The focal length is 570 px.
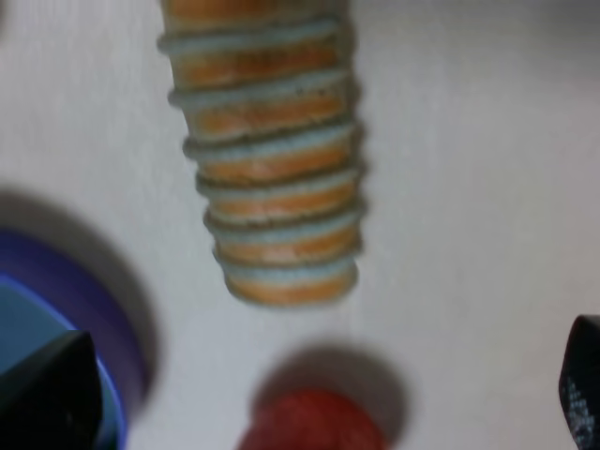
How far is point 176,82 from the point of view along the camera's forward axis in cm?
19.8

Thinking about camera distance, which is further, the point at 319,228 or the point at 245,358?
the point at 245,358

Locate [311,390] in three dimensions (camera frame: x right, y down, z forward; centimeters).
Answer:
(0.6, 8.1, 27.5)

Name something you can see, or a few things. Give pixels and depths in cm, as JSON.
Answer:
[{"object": "apple", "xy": [314, 427], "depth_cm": 24.2}, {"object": "bread loaf", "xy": [273, 158], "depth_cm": 19.4}]

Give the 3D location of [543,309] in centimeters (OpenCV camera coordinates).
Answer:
(10.9, 3.9, 25.8)

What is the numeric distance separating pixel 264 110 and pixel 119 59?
2.97 inches

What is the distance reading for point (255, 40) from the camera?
184 millimetres

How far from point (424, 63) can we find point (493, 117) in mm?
35

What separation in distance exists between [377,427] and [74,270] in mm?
156

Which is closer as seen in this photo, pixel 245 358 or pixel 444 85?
pixel 444 85

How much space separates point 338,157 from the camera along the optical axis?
206 mm

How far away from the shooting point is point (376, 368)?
276 millimetres

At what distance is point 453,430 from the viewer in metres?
0.287

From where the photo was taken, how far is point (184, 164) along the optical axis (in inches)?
9.56

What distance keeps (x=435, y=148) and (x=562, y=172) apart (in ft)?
0.171

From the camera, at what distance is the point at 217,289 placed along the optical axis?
0.265 metres

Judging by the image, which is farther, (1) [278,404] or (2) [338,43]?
(1) [278,404]

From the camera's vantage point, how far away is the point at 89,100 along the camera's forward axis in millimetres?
235
